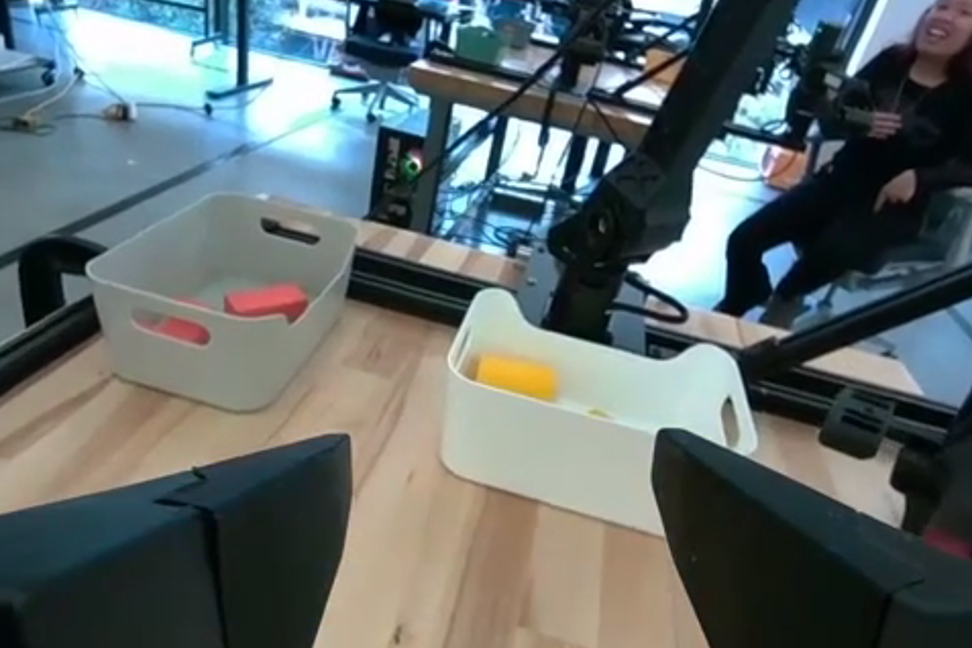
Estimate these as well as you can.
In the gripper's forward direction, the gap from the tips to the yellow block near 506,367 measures 39 centimetres.
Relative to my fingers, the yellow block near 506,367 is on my right.
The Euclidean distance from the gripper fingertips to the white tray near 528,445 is 32 centimetres.
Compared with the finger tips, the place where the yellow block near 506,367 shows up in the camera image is higher.
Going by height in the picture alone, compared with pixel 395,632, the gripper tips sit higher.
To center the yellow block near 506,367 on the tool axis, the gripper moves 4 centimetres right and 14 centimetres down.
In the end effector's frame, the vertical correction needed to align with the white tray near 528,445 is 15 centimetres down.
